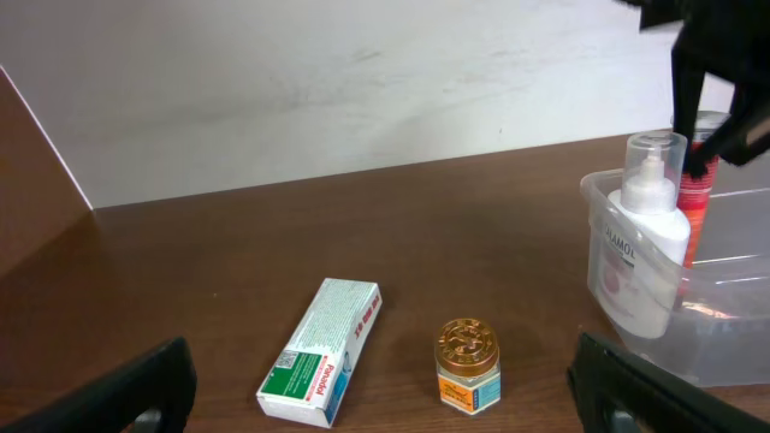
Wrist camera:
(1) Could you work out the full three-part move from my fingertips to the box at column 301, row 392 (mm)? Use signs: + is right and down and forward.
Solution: -55, 140, 105
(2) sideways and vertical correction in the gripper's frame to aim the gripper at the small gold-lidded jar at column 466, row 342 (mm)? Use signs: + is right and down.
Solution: 49, 103
